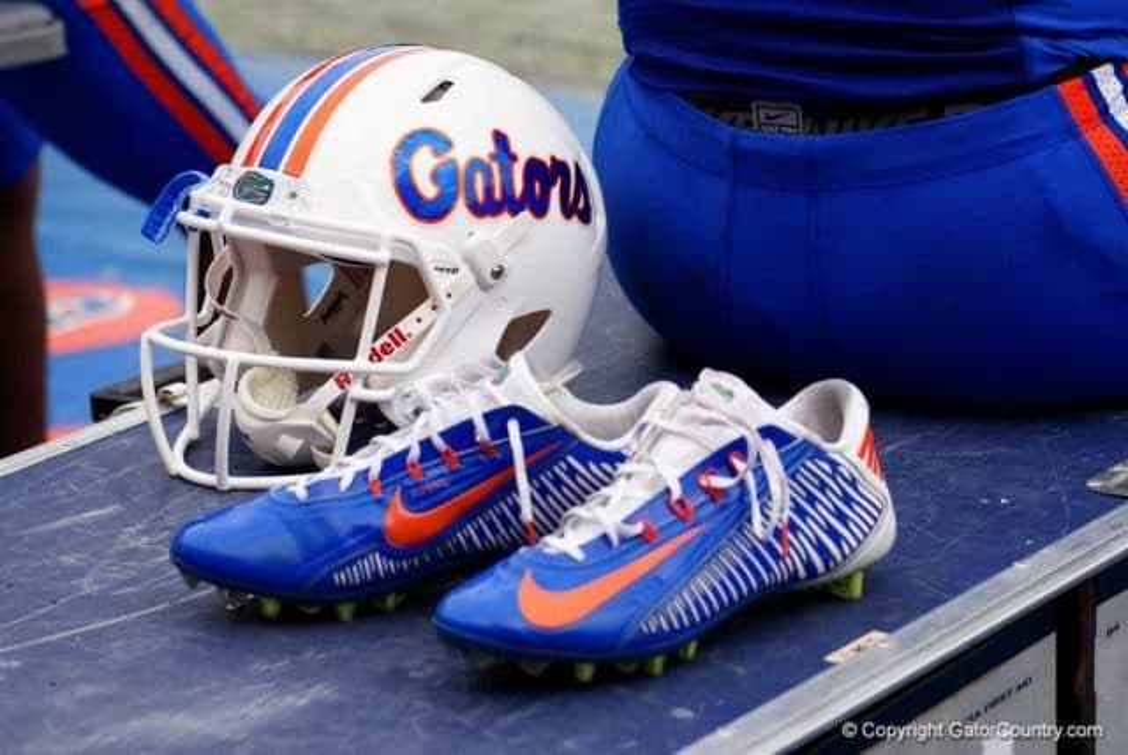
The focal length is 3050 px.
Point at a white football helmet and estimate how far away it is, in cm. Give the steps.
Position in the image: (374, 251)
Edge pixels: (148, 413), (561, 120)
Apparent size = √((561 − 148)² + (413 − 120)²) = 506 px
Real size ≈ 29.1 cm
Depth = focal length × real size / apparent size = 3050 × 29.1 / 506 = 175.4 cm
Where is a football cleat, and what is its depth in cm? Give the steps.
Position in the image: (418, 494)
Edge pixels: (189, 583), (675, 388)
Apparent size = √((675 − 189)² + (583 − 388)²) = 524 px
Real size ≈ 26.9 cm
Depth = focal length × real size / apparent size = 3050 × 26.9 / 524 = 156.6 cm
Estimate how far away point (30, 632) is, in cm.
157.9
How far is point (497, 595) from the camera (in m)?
1.449
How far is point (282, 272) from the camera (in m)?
1.807
